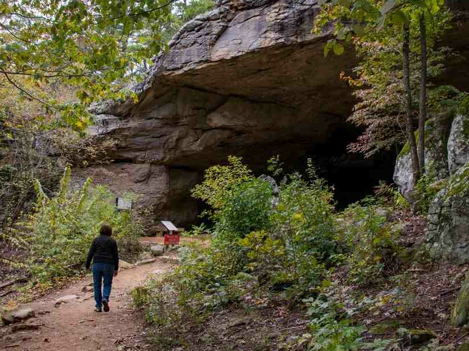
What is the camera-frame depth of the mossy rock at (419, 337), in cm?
329.9
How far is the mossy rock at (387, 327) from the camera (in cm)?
362.9
